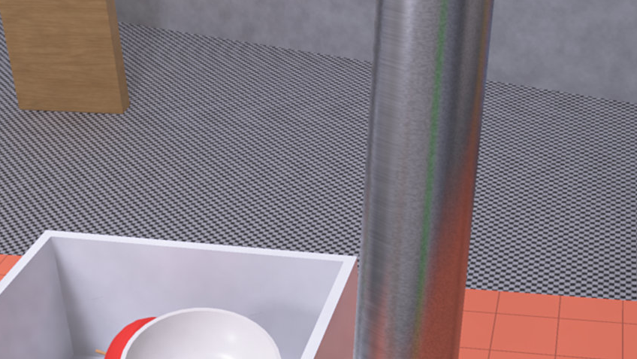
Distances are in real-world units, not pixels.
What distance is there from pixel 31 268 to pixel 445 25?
540mm

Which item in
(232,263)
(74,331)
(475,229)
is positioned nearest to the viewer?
(232,263)

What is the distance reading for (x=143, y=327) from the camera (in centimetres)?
83.4

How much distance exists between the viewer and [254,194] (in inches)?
116.92

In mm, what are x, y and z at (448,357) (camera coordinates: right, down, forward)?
(59, 81, 533)

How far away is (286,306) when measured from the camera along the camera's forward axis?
91.8 cm

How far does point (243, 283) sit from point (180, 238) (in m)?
1.898

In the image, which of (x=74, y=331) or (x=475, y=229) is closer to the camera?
(x=74, y=331)

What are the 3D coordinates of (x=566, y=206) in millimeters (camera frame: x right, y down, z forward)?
(599, 65, 2820)

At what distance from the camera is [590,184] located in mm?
2908

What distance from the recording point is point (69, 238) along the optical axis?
942 millimetres

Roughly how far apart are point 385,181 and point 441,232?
0.107ft

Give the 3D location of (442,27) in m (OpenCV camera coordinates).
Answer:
(0.050, -0.061, 0.472)

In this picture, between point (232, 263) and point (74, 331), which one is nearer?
point (232, 263)

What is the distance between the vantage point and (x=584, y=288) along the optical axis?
250.6cm

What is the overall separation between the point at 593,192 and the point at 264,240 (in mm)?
819

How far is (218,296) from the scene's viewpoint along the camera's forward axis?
0.931 metres

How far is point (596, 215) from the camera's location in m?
2.774

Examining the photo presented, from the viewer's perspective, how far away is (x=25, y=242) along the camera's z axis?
2.825 m

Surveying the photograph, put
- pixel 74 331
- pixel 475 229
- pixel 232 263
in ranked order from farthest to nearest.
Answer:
pixel 475 229, pixel 74 331, pixel 232 263

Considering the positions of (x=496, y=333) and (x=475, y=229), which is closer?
(x=496, y=333)

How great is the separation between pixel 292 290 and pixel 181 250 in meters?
0.093
